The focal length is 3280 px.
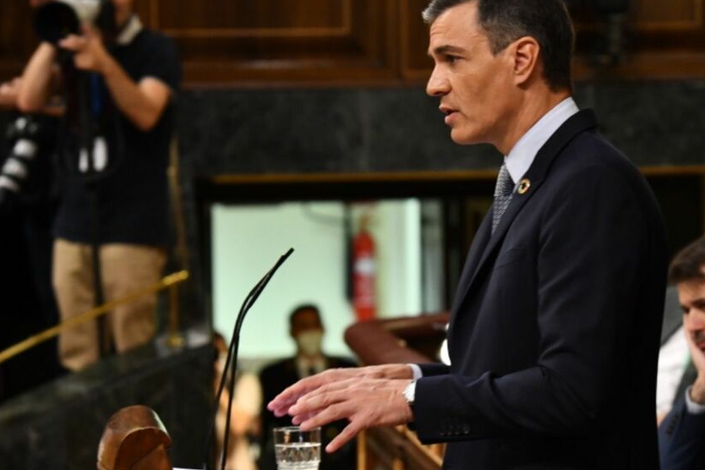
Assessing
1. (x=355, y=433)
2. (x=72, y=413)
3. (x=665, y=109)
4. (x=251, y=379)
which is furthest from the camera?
(x=251, y=379)

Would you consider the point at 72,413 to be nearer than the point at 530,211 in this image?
No

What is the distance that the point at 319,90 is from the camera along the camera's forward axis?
15096 mm

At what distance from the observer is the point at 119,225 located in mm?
10440

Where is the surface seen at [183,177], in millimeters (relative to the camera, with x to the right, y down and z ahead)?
(-753, -255, 14685)

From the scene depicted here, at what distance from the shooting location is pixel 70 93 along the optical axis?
33.3 ft

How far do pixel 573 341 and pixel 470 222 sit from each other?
1293 cm

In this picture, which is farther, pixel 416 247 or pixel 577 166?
pixel 416 247

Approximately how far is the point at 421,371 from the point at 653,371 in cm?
36

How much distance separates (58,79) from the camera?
10916mm

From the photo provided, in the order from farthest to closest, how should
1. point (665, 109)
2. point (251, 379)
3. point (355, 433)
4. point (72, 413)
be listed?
point (251, 379) > point (665, 109) > point (72, 413) > point (355, 433)

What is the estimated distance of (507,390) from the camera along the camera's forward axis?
3.81 m

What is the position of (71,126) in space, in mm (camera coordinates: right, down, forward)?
(-880, -340, 10296)

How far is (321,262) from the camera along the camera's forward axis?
1875 cm

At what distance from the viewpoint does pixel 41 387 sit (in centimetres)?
1063

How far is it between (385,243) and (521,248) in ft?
46.0

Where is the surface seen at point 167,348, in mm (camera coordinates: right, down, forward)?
(-656, 404, 11669)

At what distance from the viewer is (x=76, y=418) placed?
34.0 ft

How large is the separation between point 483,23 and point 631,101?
10902mm

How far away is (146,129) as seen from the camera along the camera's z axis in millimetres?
10301

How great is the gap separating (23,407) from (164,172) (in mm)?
921

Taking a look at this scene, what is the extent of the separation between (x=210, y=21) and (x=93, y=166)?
5424mm

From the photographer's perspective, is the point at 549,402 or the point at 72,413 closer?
the point at 549,402
